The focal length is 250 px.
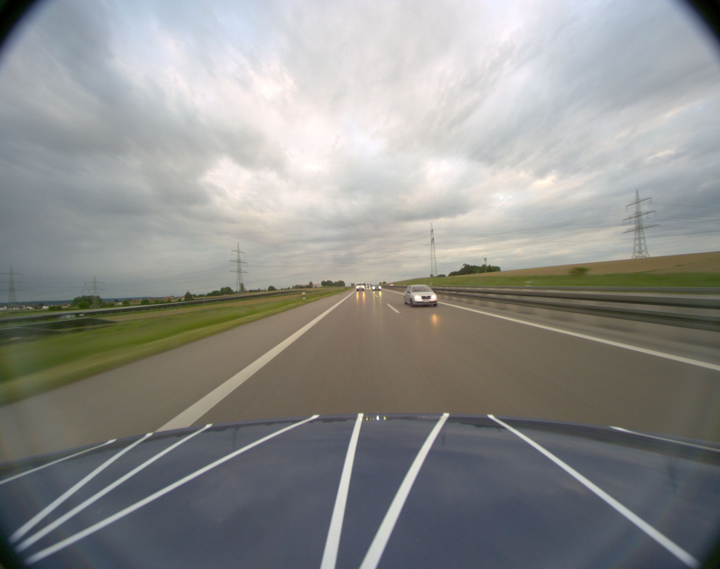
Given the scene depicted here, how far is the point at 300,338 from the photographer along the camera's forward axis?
817 cm

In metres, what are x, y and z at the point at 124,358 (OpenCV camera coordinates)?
(-5.86, 1.76, 6.25)

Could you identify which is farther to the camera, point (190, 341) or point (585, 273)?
point (585, 273)

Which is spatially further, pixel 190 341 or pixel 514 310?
pixel 514 310

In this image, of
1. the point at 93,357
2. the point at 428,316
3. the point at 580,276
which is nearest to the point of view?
the point at 93,357

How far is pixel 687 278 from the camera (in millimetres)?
22920

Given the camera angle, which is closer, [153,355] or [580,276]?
[153,355]

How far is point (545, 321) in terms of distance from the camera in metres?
9.66

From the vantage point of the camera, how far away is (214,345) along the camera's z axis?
24.7 ft

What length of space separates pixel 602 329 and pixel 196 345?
1264cm

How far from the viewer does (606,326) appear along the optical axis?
8164mm

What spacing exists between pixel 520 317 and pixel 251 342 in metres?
10.9

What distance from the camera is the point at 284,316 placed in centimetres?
1452

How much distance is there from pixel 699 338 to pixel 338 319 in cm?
1088

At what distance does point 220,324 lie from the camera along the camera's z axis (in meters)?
12.6

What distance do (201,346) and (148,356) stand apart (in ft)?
4.14

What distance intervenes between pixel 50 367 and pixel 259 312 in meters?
11.3

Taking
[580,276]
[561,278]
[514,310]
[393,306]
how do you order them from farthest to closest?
1. [561,278]
2. [580,276]
3. [393,306]
4. [514,310]

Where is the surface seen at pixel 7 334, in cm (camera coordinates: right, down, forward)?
(-5527, 741, 3947)

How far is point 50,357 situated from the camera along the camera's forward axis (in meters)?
6.08

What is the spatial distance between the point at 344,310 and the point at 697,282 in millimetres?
29906

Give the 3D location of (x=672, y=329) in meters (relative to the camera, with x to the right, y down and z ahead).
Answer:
(6.96, 0.95, 5.66)

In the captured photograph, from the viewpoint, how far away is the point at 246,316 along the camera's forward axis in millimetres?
15535
